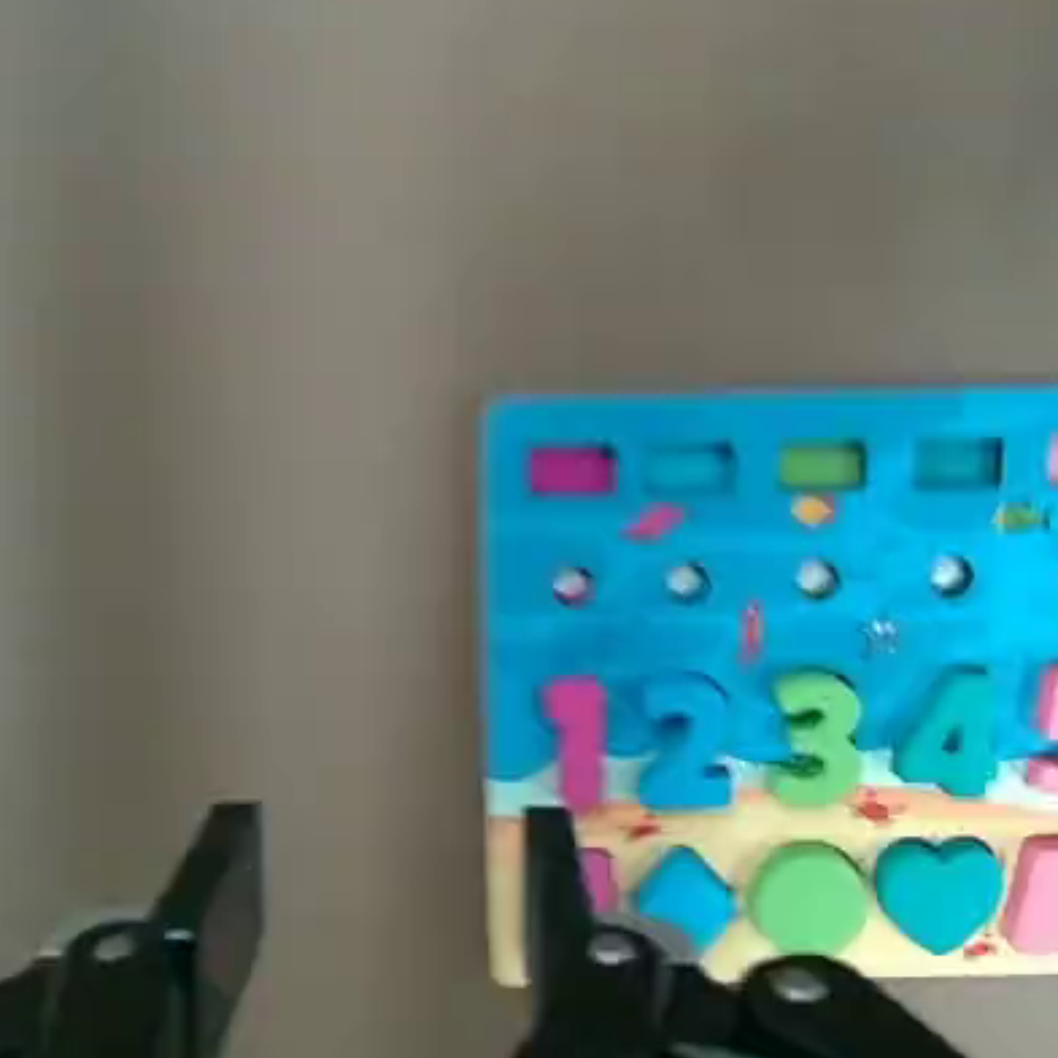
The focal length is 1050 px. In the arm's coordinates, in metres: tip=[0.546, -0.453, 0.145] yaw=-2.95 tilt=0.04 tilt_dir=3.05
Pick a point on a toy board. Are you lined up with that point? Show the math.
Toy board: pixel (886, 678)
Where the gripper would land: (411, 619)
Gap right in the image ≈ 0.137 m
Gap up in the image ≈ -0.017 m
Image right, in the arm's axes = (cos(yaw), sin(yaw)) = (cos(-2.95), sin(-2.95)) = (-0.982, -0.190)
Image up, in the arm's axes = (-sin(yaw), cos(yaw)) = (0.190, -0.982)
Move = gap right · image right + gap up · image up = 0.137 · (-0.982, -0.190) + (-0.017) · (0.190, -0.982) = (-0.138, -0.009) m
Target = tip + move = (0.546, -0.453) + (-0.138, -0.009) = (0.408, -0.462) m
Length of the move = √((-0.138)² + (-0.009)²) = 0.138 m
Lined up (within 0.02 m)? 0.138 ≥ 0.02, so no
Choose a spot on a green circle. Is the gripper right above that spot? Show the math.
Green circle: pixel (808, 892)
Where the gripper would land: (411, 619)
Gap right in the image ≈ 0.116 m
Gap up in the image ≈ -0.081 m
Image right, in the arm's axes = (cos(yaw), sin(yaw)) = (cos(-2.95), sin(-2.95)) = (-0.982, -0.190)
Image up, in the arm's axes = (-sin(yaw), cos(yaw)) = (0.190, -0.982)
Move = gap right · image right + gap up · image up = 0.116 · (-0.982, -0.190) + (-0.081) · (0.190, -0.982) = (-0.129, 0.058) m
Target = tip + move = (0.546, -0.453) + (-0.129, 0.058) = (0.417, -0.395) m
Length of the move = √((-0.129)² + 0.058²) = 0.141 m
Lined up (within 0.02 m)? 0.141 ≥ 0.02, so no
